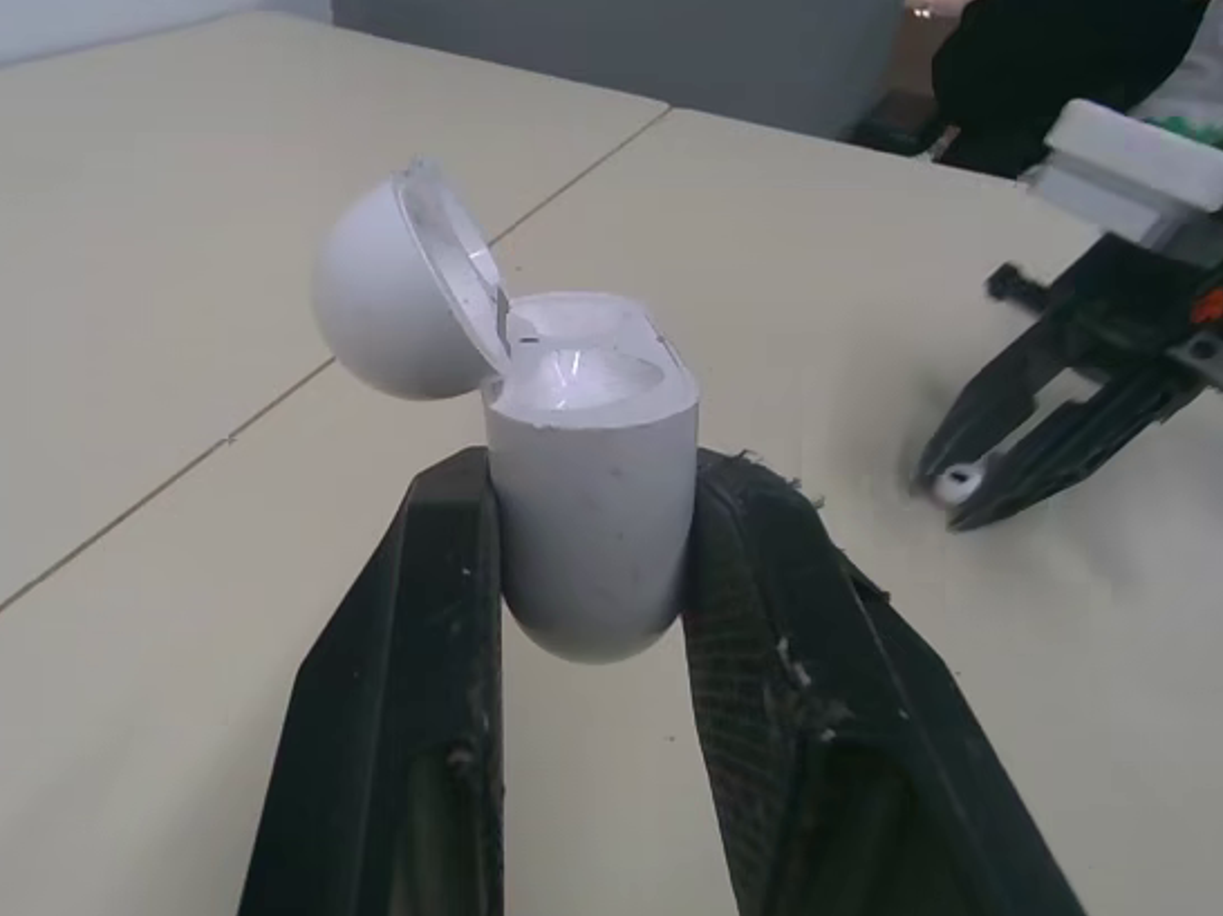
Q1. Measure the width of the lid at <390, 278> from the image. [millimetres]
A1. About 19mm.

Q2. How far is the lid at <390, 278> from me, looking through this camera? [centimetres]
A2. Somewhere near 7.9cm.

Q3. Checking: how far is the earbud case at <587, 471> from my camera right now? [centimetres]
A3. Approximately 7.5cm.

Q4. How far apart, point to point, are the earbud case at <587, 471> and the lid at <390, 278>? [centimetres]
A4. It's about 2.4cm.

